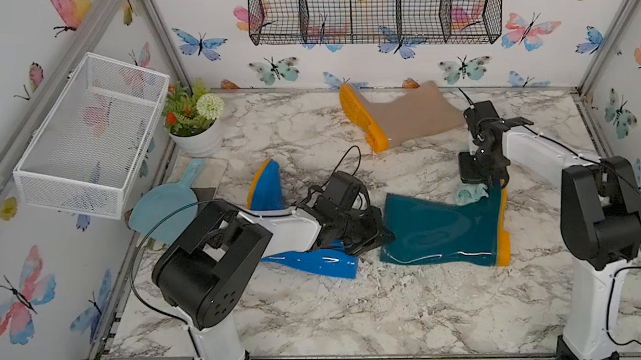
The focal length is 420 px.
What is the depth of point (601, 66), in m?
1.174
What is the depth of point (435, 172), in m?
1.052
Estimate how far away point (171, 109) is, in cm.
96.4
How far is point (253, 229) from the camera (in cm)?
50.9
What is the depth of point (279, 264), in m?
0.889
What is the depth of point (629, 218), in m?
0.559
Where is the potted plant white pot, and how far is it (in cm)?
(205, 141), 102.0 cm
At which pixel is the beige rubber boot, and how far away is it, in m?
(384, 126), 1.071 m
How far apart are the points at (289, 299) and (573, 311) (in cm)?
52.8
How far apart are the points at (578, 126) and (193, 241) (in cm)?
104.2
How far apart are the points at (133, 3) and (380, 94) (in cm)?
67.2
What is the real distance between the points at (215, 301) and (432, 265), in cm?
53.9
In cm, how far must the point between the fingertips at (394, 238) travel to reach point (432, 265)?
9.8
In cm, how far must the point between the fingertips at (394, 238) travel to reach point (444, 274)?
12.8
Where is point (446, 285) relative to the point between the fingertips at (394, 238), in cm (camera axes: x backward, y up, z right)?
3.2, -9.2, 10.7
